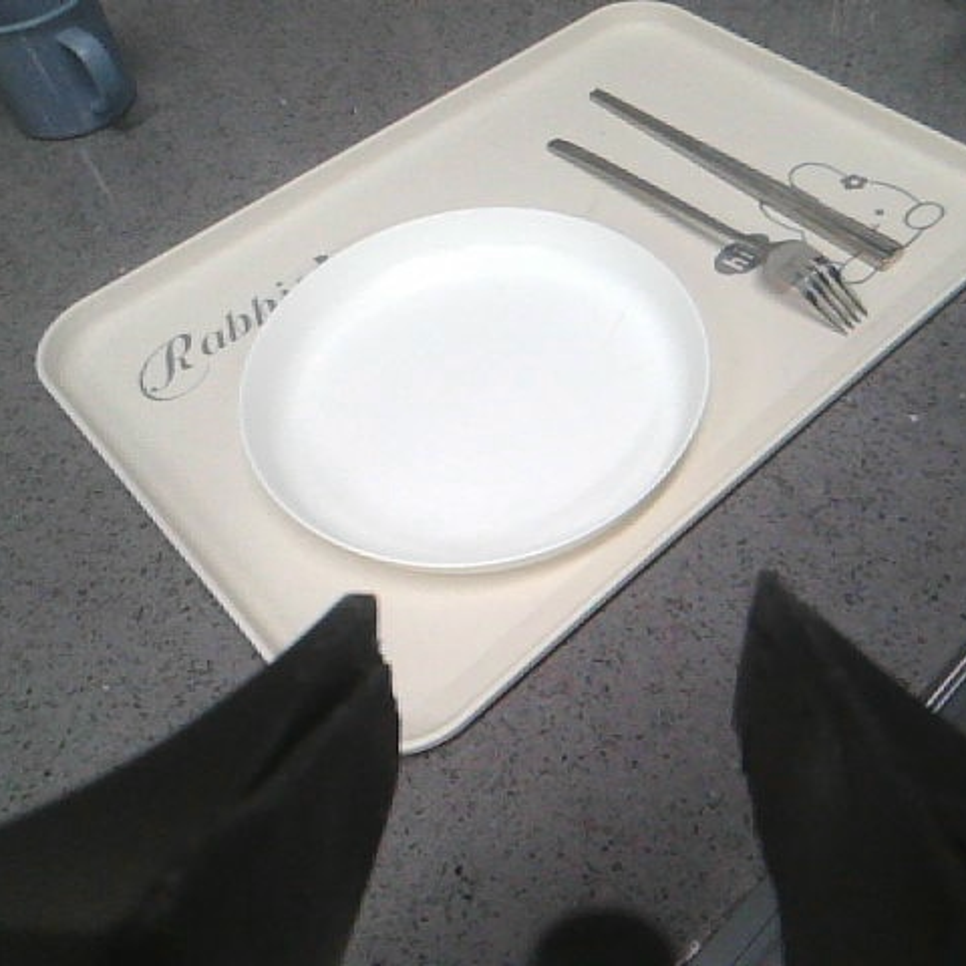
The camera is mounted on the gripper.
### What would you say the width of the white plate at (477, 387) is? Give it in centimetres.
18 centimetres.

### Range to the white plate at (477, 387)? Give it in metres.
0.40 metres.

